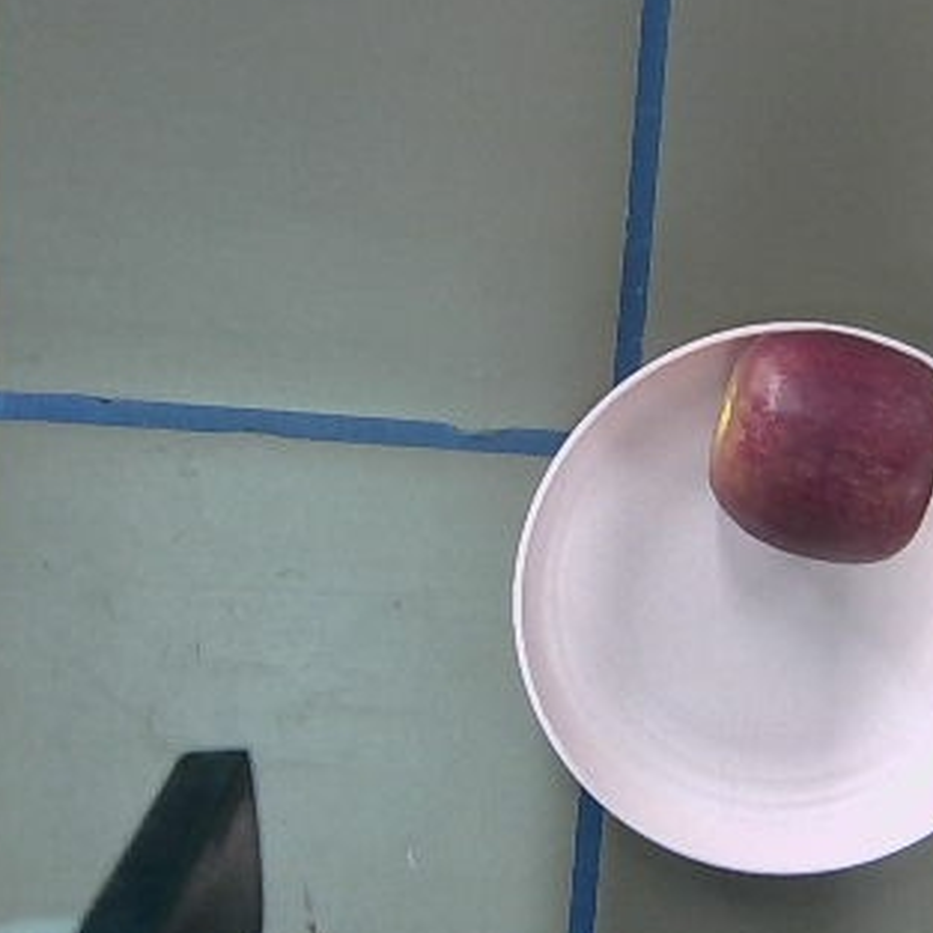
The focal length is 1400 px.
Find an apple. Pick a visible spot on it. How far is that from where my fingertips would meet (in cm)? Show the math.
Where the fingertips would meet: pixel (673, 786), depth ~ 15.9 cm
Apple: pixel (830, 436), depth ~ 43.5 cm
Ahead = object depth - fingertip depth = 43.5 - 15.9 = 27.6 cm
Right of the fingertips ~ 6.9 cm
Down from the fingertips ~ -4.2 cm
Distance = sqrt(ahead**2 + right**2 + down**2) = sqrt(27.6**2 + 6.9**2 + (-4.2)**2) = 28.8 cm
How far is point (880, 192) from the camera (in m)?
0.51
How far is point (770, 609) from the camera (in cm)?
51.8
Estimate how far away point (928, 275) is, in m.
0.51
